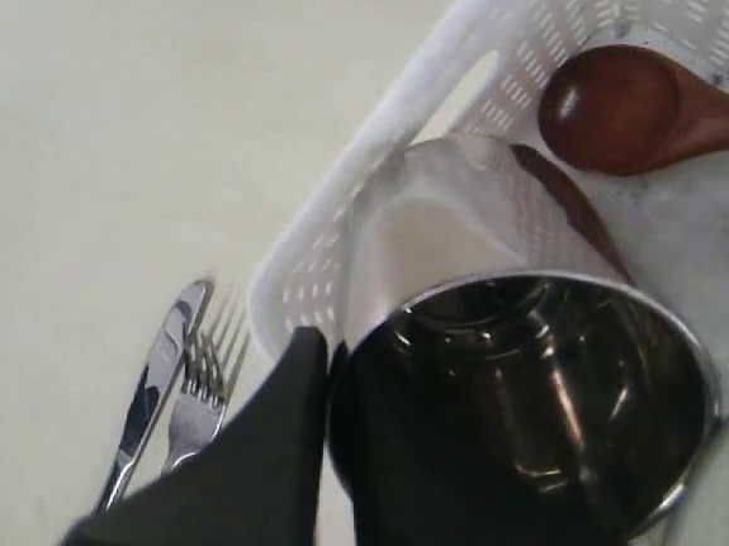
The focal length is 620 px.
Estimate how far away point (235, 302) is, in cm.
27.9
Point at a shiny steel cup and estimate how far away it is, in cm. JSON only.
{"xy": [528, 406], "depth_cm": 13.3}
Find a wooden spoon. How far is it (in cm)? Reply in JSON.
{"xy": [629, 109], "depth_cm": 18.5}
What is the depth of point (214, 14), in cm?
28.2
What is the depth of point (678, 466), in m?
0.11
